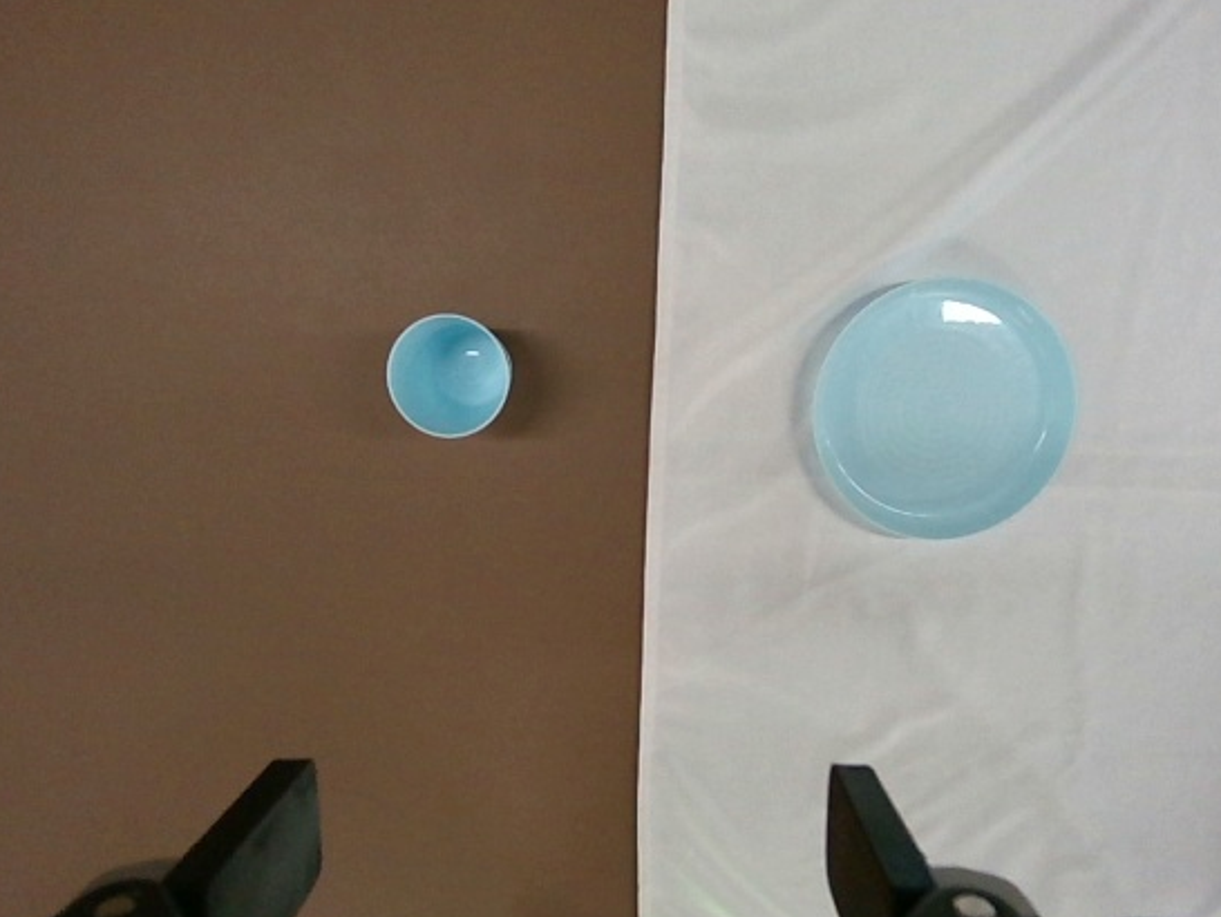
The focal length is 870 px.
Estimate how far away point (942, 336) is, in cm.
60.4
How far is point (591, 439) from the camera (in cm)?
62.6
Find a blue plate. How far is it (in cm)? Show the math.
Location: (942, 410)
Edges: (803, 409), (1074, 409)
Size in the image = 1074 - 803 = 271 px
Real size ≈ 19.0 cm
Depth = focal length × real size / size in the image = 870 × 19.0 / 271 = 61.0 cm
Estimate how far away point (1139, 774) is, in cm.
66.8
